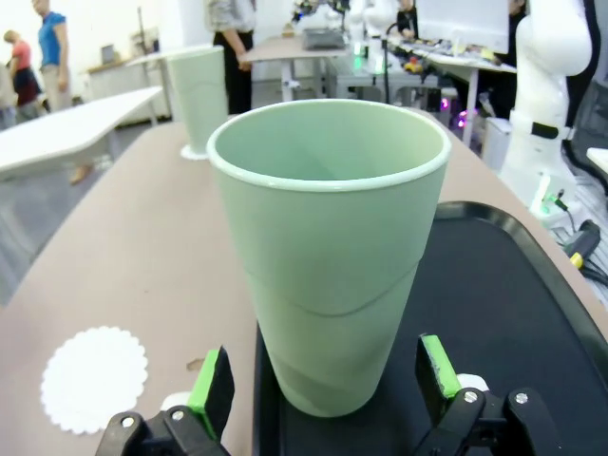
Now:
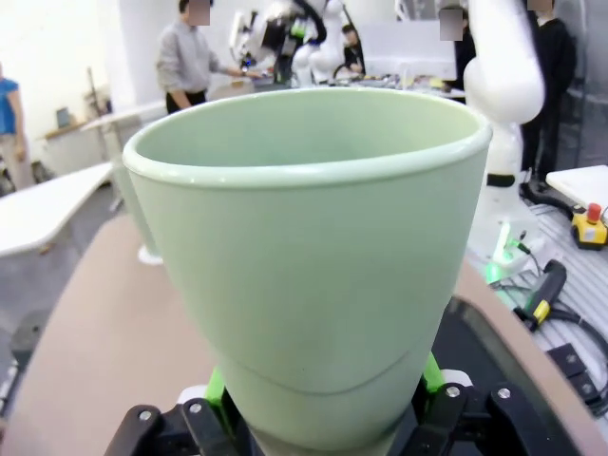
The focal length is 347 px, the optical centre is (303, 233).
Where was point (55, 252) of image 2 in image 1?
[87, 177]
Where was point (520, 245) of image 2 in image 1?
[557, 201]
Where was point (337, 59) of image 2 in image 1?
[391, 17]
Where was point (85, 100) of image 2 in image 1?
[133, 39]
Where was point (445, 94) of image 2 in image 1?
[494, 67]
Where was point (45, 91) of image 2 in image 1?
[91, 28]
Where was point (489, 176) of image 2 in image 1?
[535, 125]
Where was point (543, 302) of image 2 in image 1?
[577, 254]
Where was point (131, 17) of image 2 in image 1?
out of view
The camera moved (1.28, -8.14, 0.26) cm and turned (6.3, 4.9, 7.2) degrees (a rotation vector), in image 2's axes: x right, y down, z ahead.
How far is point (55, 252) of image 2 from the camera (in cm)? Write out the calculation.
In image 1: (87, 177)
Lens distortion: too large to triangulate
Estimated depth ≈ 250.2 cm
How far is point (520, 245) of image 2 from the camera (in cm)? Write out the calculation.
In image 1: (557, 201)
Lens distortion: too large to triangulate
Estimated depth ≈ 58.4 cm
